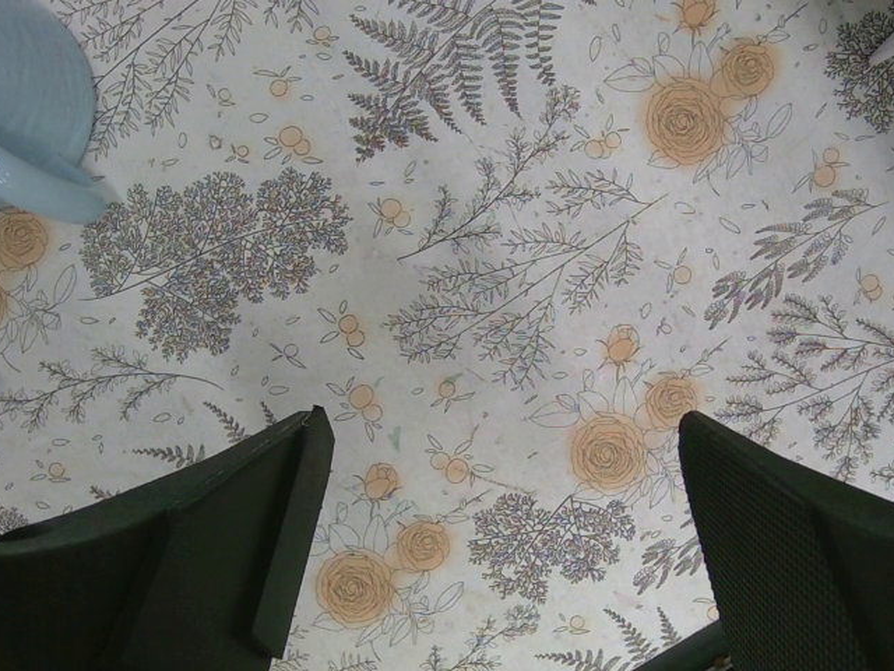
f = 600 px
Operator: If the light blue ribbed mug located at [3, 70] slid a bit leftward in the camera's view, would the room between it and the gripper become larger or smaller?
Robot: larger
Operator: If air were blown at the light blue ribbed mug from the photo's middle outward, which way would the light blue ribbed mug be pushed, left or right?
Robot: left
